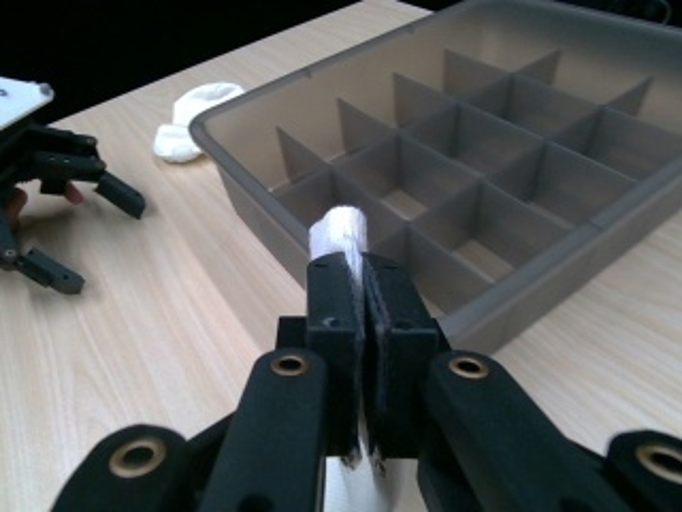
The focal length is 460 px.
[request] Next: the cloth at pixel (339, 229) or the surface at (348, 173), which is closer to the camera?
[reply] The cloth at pixel (339, 229)
[request] What's the distance from my viewpoint to the surface at (506, 60) in cm?
[reply] 43.6 cm
[request] Camera-to-surface at (399, 329) range in cm?
[reply] 7.5 cm
[request] What's the distance to the surface at (440, 118) from the camera position in cm?
[reply] 34.9 cm
[request] What's the distance to the surface at (546, 461) from the camera position in cm?
[reply] 5.3 cm
[request] At what distance from the camera does the surface at (644, 126) appear in cm?
[reply] 31.2 cm
[request] Is the camera more than 39 cm away from the surface at (271, 69)?
[reply] Yes
[request] Judging from the image, how far is the surface at (440, 118) from the cloth at pixel (339, 229) in cm?
[reply] 25.1 cm
